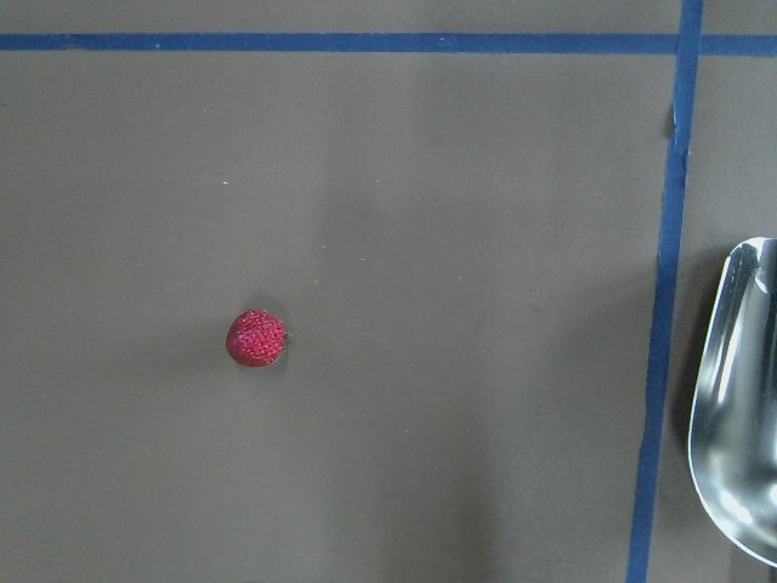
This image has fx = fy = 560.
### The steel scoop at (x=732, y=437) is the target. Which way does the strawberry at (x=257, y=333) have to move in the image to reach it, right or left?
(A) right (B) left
(A) right

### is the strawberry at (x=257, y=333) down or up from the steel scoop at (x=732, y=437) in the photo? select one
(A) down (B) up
(B) up

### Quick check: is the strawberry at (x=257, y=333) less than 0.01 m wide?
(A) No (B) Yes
(A) No

